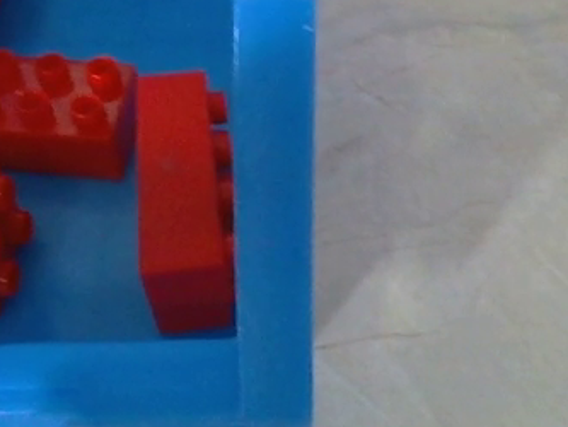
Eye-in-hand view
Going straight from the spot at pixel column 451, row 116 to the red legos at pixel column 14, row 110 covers 5.5 inches.
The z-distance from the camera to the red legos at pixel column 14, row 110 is 7.6 inches.
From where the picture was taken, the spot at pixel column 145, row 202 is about 6.4 inches away.
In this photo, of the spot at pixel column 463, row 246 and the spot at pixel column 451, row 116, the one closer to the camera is the spot at pixel column 463, row 246.
